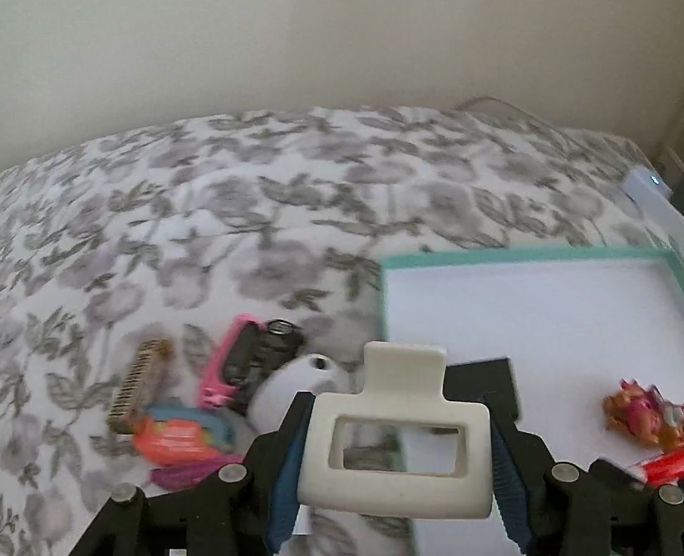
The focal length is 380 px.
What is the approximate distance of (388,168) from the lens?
38.3 cm

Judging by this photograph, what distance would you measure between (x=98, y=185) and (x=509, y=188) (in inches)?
20.17

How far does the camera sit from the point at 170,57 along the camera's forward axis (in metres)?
0.448

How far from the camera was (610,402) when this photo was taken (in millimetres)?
204

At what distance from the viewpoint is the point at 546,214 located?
331 mm

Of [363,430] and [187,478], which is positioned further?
[363,430]

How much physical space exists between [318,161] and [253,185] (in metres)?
0.075

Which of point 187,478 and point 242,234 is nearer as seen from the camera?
point 187,478

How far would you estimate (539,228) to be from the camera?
1.059ft

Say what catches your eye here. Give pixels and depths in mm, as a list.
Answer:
- white clip (396,457): 213 mm
- floral bed (150,202): 382 mm

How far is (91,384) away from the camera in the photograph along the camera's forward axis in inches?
10.03

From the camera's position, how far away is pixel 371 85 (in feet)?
1.561

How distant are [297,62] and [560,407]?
503 mm

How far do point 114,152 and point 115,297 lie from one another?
30.1 centimetres

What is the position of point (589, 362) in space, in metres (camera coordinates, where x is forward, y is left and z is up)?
(0.234, -0.183, -0.062)

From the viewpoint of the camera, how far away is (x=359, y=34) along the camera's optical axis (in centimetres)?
42.4

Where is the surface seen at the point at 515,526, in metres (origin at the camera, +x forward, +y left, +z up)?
(0.062, -0.036, -0.053)

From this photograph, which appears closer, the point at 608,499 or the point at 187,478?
the point at 608,499
